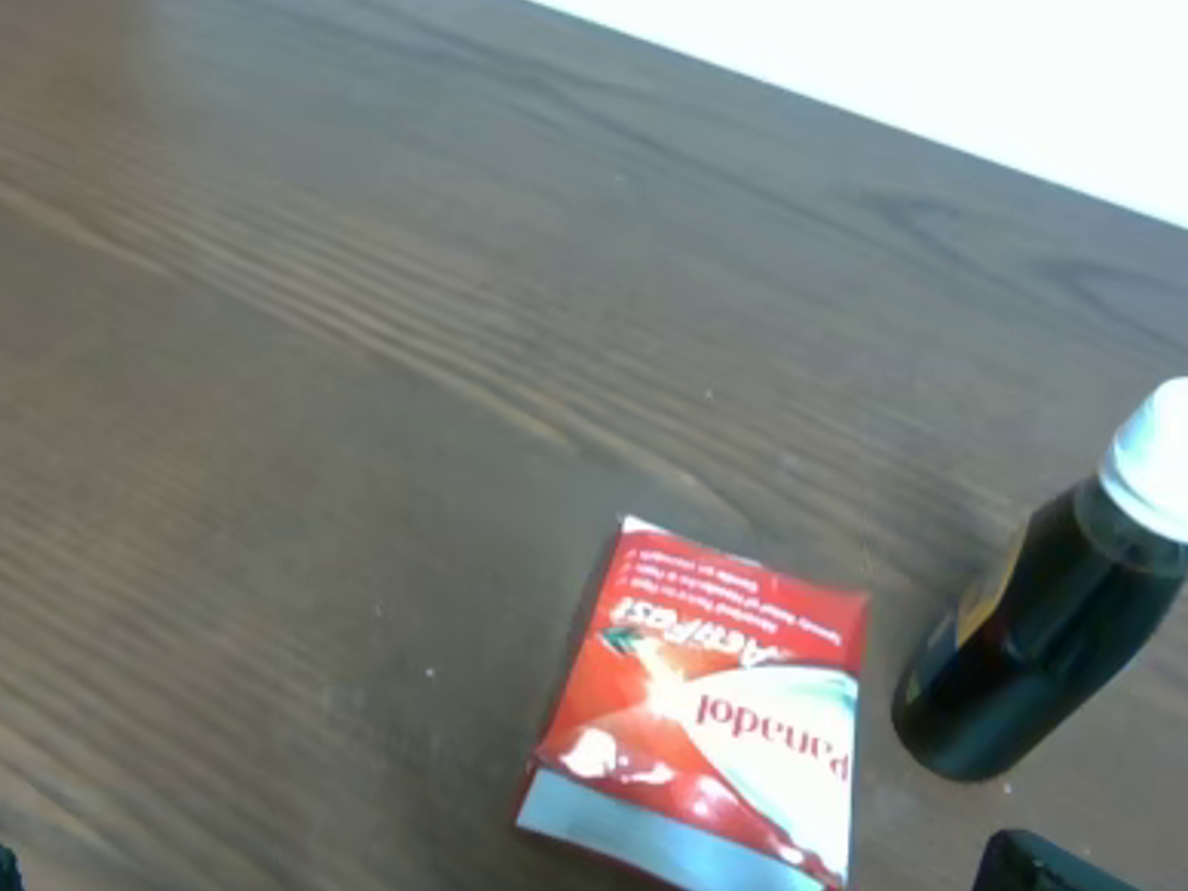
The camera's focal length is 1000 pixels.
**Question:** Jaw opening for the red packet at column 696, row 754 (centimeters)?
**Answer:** 6.7 centimeters

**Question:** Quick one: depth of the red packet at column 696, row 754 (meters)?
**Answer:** 0.221 meters

